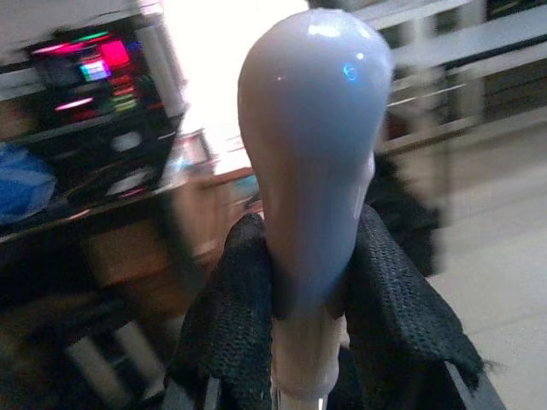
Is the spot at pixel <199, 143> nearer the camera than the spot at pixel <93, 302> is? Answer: no
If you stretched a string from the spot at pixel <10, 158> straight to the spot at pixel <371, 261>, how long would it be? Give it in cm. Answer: 107.7 centimeters
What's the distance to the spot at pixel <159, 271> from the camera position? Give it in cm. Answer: 93.3 centimeters
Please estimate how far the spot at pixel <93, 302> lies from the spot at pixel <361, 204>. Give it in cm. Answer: 105.4 centimeters
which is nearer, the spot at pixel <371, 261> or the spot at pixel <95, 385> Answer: the spot at pixel <371, 261>
